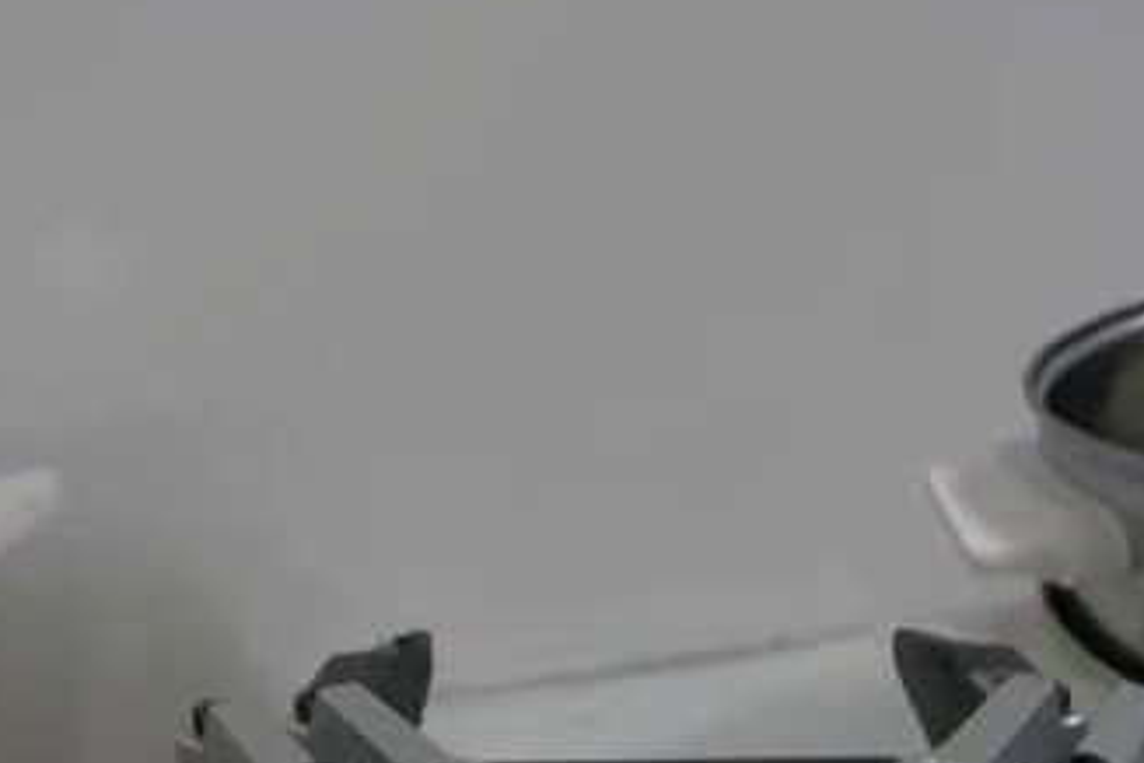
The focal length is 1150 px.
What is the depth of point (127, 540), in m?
0.717
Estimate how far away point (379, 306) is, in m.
0.677
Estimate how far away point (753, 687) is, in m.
0.673
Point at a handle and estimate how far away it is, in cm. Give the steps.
Location: (1033, 530)
Endpoints: (960, 544), (1088, 497)
Apparent size = √((1088 - 960)² + (544 - 497)²) = 136 px
Actual size ≈ 4.0 cm
Depth = focal length · actual size / apparent size = 1150 · 4.0 / 136 = 33.8 cm
